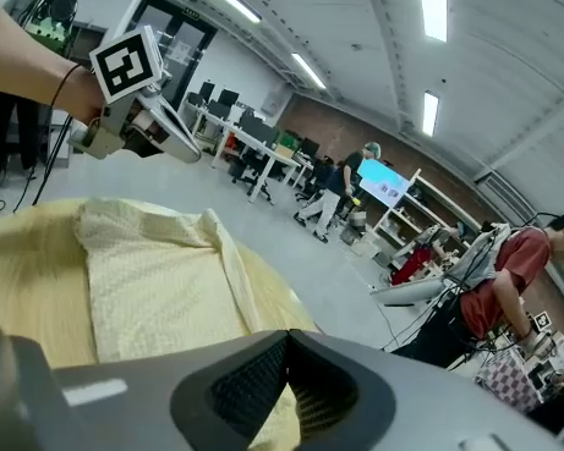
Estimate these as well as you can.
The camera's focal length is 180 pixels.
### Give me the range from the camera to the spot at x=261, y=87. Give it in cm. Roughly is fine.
477cm

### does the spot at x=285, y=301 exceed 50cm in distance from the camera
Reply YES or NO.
NO

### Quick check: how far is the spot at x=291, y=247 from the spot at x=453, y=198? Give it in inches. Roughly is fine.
147in

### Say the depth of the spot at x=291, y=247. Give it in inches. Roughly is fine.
85in

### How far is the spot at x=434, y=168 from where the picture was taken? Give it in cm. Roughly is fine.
327cm

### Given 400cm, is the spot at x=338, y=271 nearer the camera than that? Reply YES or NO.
YES

